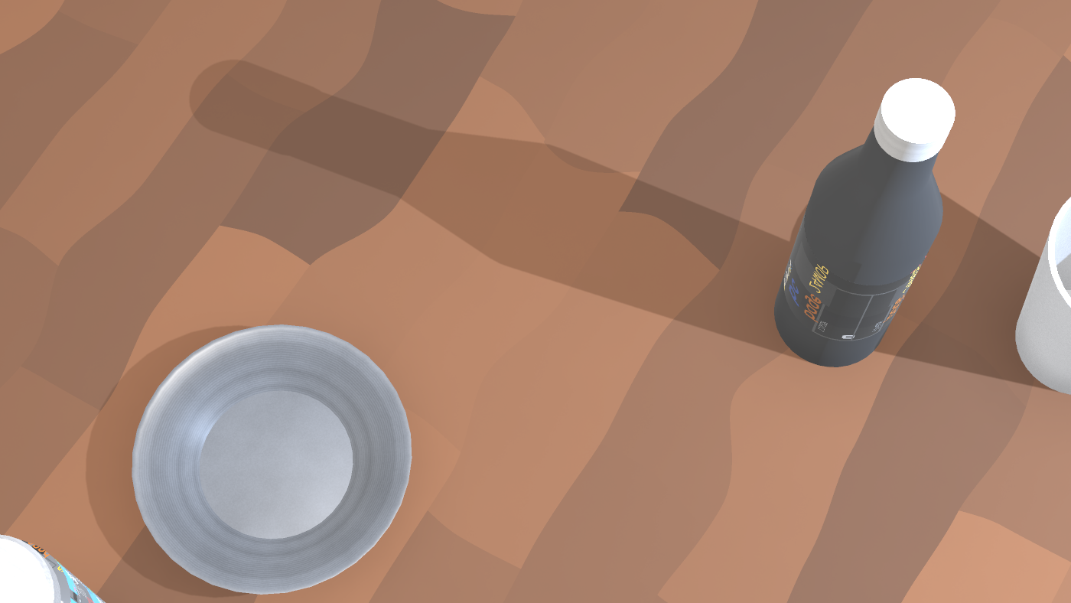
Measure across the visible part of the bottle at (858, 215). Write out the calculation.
Real span ≈ 5.8 cm
Edges: (812, 192), (928, 250)
Apparent span = √((928 − 812)² + (250 − 192)²) = 130 px
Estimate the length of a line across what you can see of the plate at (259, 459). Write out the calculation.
Real span ≈ 14.0 cm
Edges: (132, 459), (411, 459)
Apparent span = 411 − 132 = 279 px
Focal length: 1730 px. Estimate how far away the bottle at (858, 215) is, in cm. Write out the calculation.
Depth = focal length × real span ÷ apparent span = 1730 × 5.8 ÷ 130 = 77.2 cm
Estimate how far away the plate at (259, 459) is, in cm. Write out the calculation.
Depth = focal length × real span ÷ apparent span = 1730 × 14.0 ÷ 279 = 86.8 cm
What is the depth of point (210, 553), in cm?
86.1
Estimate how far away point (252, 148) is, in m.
0.958
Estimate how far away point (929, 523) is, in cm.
87.9
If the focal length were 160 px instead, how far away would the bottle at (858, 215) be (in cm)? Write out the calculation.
Depth = focal length × real span ÷ apparent span = 160 × 5.8 ÷ 130 = 7.1 cm
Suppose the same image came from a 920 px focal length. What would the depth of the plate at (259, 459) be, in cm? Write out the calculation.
Depth = focal length × real span ÷ apparent span = 920 × 14.0 ÷ 279 = 46.2 cm
